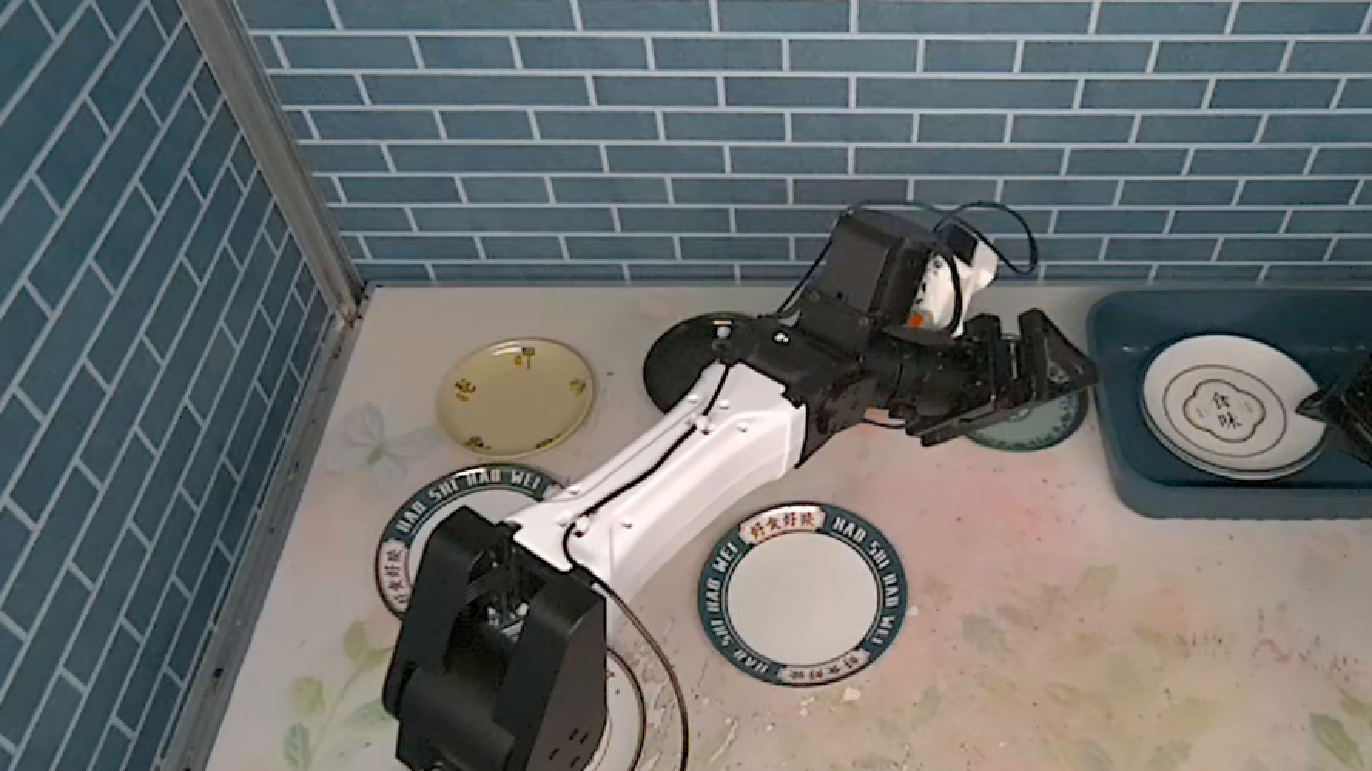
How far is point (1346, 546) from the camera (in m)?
1.043
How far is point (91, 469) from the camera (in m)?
0.861
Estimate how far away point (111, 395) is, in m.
0.884
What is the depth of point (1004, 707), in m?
0.941
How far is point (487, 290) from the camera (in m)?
1.279
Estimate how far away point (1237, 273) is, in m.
1.292
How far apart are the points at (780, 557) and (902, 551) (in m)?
0.110
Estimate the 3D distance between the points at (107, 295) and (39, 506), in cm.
17.5
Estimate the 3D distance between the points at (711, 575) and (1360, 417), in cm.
56.9
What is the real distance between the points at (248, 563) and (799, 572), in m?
0.533
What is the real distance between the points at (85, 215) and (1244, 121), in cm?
101.2
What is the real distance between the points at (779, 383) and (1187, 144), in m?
0.672
